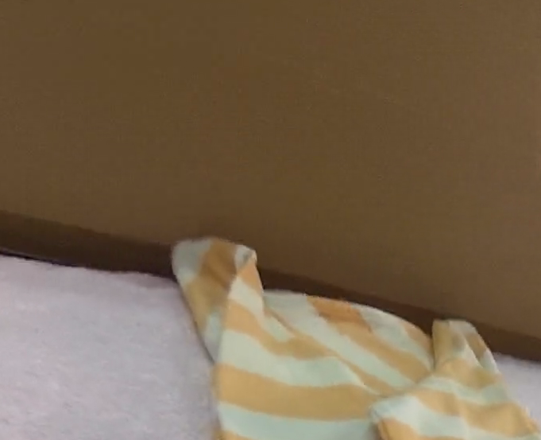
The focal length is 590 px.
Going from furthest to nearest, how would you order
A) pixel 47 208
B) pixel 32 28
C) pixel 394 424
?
1. pixel 47 208
2. pixel 32 28
3. pixel 394 424

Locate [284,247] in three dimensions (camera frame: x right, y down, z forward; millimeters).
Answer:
(9, 19, 412)

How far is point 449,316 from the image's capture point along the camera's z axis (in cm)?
45.6

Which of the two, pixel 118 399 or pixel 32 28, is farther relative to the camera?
pixel 32 28

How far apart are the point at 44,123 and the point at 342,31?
7.65 inches

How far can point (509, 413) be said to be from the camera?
1.021 feet

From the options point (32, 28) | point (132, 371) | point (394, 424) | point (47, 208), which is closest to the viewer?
point (394, 424)

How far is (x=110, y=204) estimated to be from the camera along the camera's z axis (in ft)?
1.250

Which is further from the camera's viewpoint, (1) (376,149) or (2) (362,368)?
(1) (376,149)

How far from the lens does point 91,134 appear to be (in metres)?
0.362

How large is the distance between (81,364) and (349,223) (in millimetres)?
215

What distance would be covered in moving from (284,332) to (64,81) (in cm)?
20.4

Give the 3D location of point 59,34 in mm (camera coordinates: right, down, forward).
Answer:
(-129, -117, 337)

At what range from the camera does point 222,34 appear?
1.164 ft

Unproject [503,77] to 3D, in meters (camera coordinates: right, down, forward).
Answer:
(0.160, -0.106, 0.391)

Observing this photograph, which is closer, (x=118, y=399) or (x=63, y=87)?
(x=118, y=399)

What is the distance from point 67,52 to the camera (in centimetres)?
34.2

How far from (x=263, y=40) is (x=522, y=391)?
300 millimetres

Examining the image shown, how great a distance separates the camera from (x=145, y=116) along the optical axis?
0.365m

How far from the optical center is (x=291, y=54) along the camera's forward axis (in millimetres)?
366

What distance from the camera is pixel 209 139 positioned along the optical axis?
1.237 ft

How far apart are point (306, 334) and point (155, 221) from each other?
0.125m

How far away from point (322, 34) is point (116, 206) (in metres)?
0.171
